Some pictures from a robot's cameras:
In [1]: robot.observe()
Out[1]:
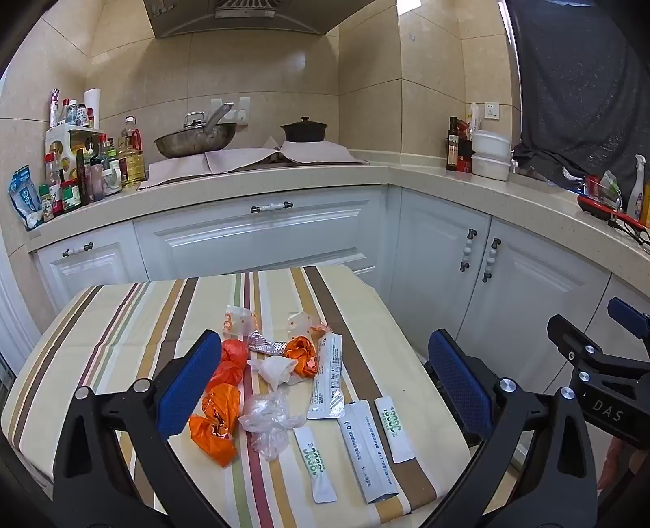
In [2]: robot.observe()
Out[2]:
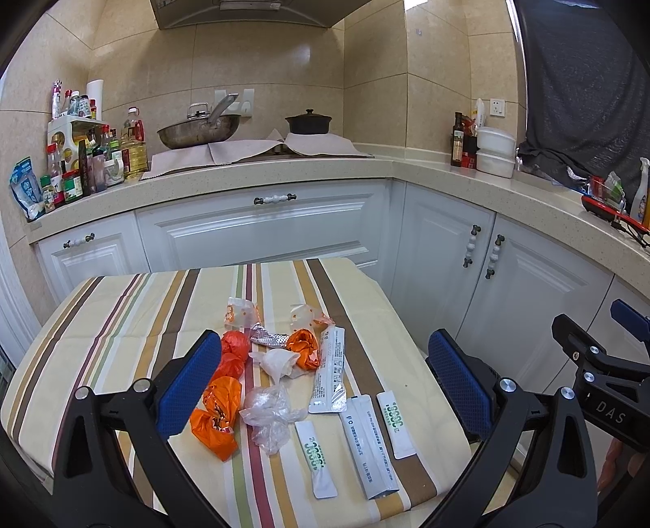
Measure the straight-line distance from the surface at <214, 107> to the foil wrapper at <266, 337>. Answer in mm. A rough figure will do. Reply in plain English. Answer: Around 1006 millimeters.
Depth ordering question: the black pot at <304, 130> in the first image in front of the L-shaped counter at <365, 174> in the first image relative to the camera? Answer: no
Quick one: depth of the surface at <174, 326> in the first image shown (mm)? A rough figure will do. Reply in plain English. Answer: 385 millimeters from the camera.
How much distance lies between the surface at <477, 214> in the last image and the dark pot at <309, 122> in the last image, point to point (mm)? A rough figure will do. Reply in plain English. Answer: Straight line: 680 millimeters.
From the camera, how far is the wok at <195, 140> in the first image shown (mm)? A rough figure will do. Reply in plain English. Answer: Its depth is about 647 millimeters.
